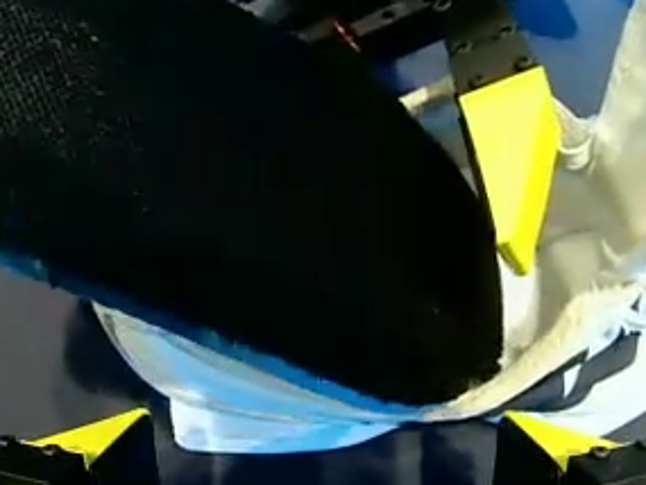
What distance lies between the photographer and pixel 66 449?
7.6cm

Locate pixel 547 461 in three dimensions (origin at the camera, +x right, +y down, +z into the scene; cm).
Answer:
(4.5, 4.5, 8.3)

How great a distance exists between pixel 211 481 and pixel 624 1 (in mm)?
549

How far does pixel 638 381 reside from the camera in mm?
148

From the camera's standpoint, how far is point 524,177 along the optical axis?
9.1 centimetres

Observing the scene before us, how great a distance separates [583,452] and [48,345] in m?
0.210

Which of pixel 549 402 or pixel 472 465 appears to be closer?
pixel 549 402

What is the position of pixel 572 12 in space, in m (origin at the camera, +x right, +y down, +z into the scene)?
(0.226, -0.208, 0.356)

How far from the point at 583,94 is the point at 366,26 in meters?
0.235

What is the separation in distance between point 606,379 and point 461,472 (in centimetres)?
7.0

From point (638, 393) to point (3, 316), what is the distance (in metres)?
0.284

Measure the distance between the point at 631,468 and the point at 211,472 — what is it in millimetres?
152

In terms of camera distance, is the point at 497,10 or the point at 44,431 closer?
the point at 497,10

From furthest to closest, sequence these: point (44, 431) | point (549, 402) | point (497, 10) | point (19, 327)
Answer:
point (19, 327)
point (44, 431)
point (549, 402)
point (497, 10)

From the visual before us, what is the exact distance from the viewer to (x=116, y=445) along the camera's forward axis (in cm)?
8.6

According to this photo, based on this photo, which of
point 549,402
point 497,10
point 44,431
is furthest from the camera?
point 44,431

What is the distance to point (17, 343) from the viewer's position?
190 millimetres

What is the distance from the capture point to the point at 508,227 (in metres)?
0.089

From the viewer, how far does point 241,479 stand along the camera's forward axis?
0.555 feet

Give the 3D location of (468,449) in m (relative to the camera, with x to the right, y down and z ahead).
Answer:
(0.059, 0.085, 0.177)

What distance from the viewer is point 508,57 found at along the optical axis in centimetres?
10.2

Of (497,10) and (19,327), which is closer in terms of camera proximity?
(497,10)

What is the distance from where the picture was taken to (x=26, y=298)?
0.201 meters
